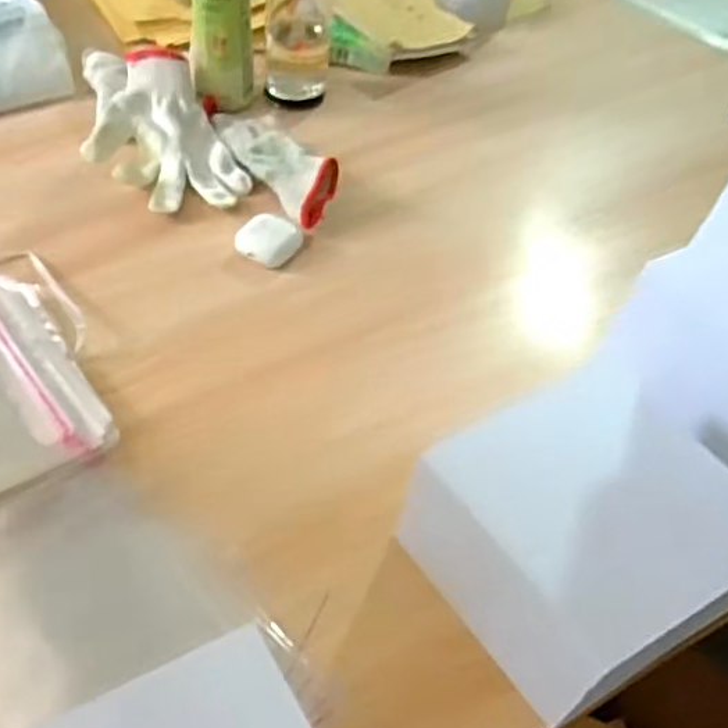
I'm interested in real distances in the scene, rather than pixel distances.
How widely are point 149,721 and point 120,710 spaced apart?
17mm

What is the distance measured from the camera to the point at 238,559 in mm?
501

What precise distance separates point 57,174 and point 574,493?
1.968 feet

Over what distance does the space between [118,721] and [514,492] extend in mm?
247

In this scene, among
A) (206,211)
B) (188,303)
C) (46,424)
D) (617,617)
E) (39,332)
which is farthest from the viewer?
(206,211)

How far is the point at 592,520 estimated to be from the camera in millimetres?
449

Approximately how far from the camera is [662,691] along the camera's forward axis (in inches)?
36.30

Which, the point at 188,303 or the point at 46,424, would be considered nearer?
the point at 46,424

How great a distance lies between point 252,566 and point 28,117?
56.4 cm

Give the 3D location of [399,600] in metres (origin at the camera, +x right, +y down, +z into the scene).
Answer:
(0.020, 0.147, 0.494)

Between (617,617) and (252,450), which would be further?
(252,450)

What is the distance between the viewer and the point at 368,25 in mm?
949

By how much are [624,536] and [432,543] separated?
0.107 m

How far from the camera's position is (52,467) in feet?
1.676

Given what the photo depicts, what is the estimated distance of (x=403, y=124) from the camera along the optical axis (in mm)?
896

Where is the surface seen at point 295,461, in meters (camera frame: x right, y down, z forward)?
(-0.048, 0.067, 0.540)

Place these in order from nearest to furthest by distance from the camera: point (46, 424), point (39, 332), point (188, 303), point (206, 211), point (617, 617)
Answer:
1. point (617, 617)
2. point (46, 424)
3. point (39, 332)
4. point (188, 303)
5. point (206, 211)

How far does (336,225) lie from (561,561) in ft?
1.282

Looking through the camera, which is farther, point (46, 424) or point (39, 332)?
point (39, 332)

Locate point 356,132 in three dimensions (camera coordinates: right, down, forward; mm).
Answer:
(-13, -235, 871)

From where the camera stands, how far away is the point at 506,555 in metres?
0.435

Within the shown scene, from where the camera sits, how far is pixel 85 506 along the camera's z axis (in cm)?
50.5

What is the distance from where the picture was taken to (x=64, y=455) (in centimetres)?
51.7
